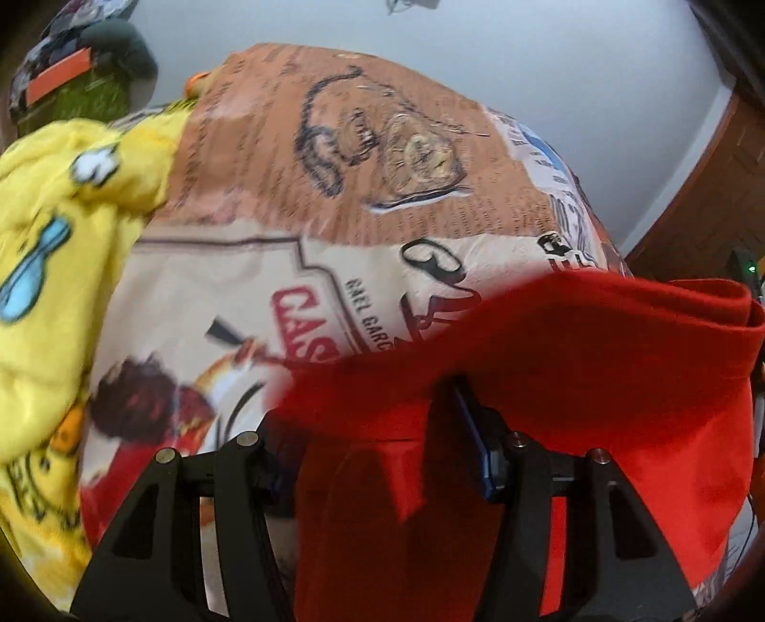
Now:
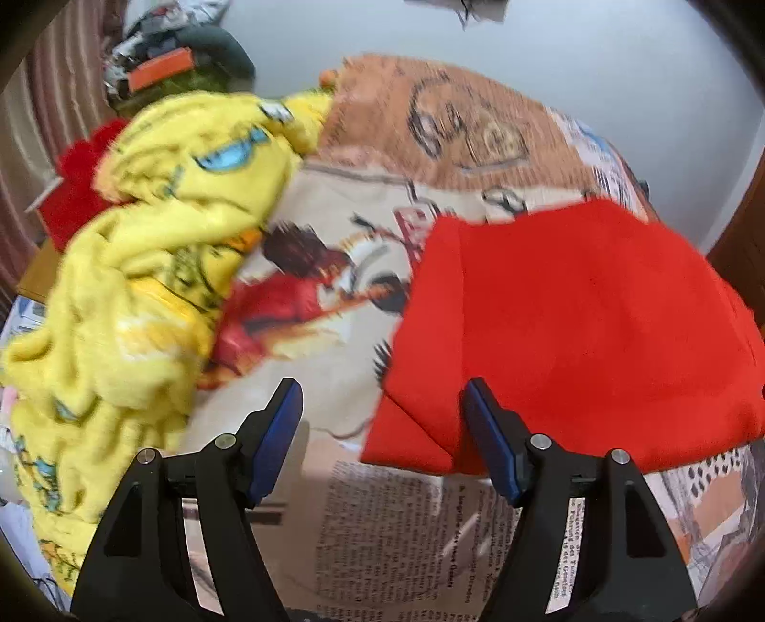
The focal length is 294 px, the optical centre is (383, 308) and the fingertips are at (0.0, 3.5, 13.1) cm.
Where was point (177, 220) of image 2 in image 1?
out of view
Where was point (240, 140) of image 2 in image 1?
[27, 258]
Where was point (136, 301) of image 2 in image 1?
out of view
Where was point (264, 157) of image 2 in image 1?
[62, 272]
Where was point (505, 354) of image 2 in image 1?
out of view
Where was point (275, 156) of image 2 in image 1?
[81, 257]
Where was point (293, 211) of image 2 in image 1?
[124, 336]
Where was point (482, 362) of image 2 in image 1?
out of view
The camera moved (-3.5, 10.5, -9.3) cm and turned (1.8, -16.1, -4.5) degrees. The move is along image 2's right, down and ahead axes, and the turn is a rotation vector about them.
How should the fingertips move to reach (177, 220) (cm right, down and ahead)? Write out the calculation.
Match in image 1: out of view, so can't triangulate
Estimated depth ≈ 17.1 cm
Right of the camera ≈ -15.3 cm
Down from the camera ≈ -6.5 cm
From the fingertips = (right, down, depth) − fingertips = (-15.3, -6.5, 17.1) − (0.0, 3.5, 13.1) = (-15.3, -10.0, 4.0) cm
Between the fingers? no
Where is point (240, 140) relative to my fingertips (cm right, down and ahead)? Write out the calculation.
Match in image 1: (27, 258)
Lens distortion: too large to triangulate
Estimated depth ≈ 20.1 cm
Right of the camera ≈ -12.3 cm
Down from the camera ≈ -14.4 cm
From the fingertips = (right, down, depth) − fingertips = (-12.3, -14.4, 20.1) − (0.0, 3.5, 13.1) = (-12.3, -17.9, 7.0) cm
Between the fingers? no
